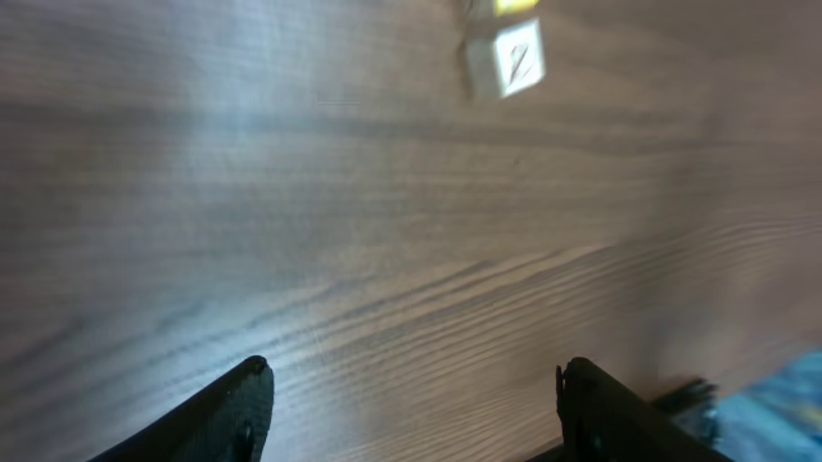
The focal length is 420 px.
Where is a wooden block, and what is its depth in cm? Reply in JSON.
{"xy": [506, 58], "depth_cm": 21.8}
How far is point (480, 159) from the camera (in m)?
0.26
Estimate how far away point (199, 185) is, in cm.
18.9
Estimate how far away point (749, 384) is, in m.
0.61
